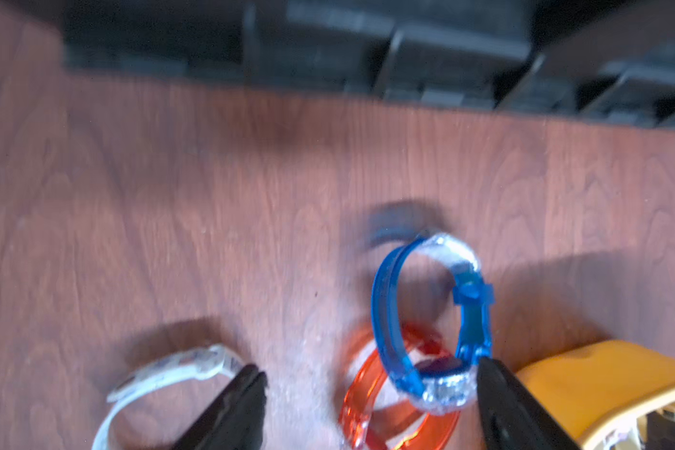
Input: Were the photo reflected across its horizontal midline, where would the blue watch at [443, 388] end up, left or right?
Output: right
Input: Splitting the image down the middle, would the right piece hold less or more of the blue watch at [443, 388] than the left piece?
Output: more
